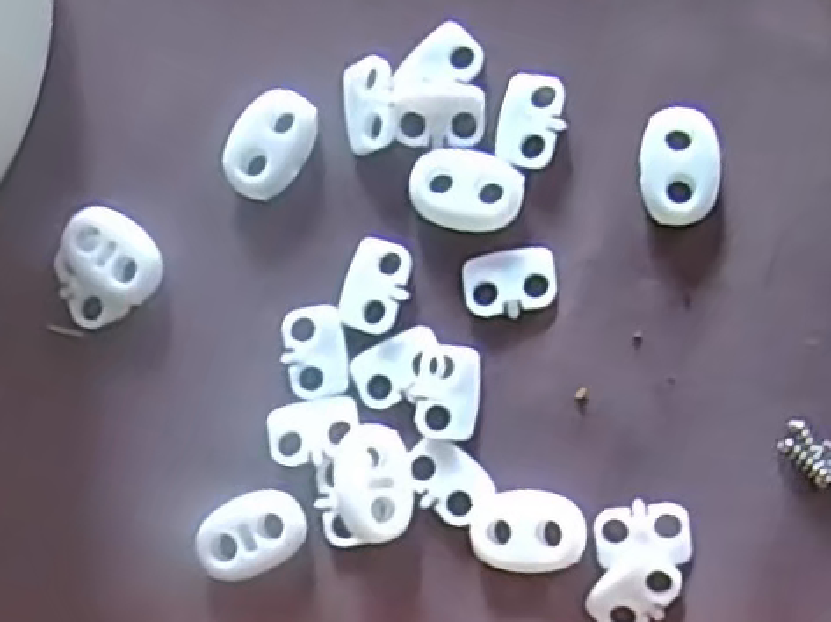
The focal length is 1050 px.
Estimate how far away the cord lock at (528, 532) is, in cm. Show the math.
Endpoints: (468, 532), (586, 532)
Actual size ~ 2.3 cm
Apparent size = 586 - 468 = 118 px
Distance from the camera = focal length * actual size / apparent size = 1050 * 2.3 / 118 = 20.5 cm
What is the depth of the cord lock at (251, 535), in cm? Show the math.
Endpoints: (195, 535), (307, 535)
Actual size ~ 2.2 cm
Apparent size = 307 - 195 = 112 px
Distance from the camera = focal length * actual size / apparent size = 1050 * 2.2 / 112 = 20.6 cm
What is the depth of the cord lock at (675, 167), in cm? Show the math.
Endpoints: (680, 106), (680, 227)
Actual size ~ 2.4 cm
Apparent size = 227 - 106 = 121 px
Distance from the camera = focal length * actual size / apparent size = 1050 * 2.4 / 121 = 20.8 cm
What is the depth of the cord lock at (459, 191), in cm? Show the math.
Endpoints: (408, 191), (524, 191)
Actual size ~ 2.3 cm
Apparent size = 524 - 408 = 116 px
Distance from the camera = focal length * actual size / apparent size = 1050 * 2.3 / 116 = 20.8 cm
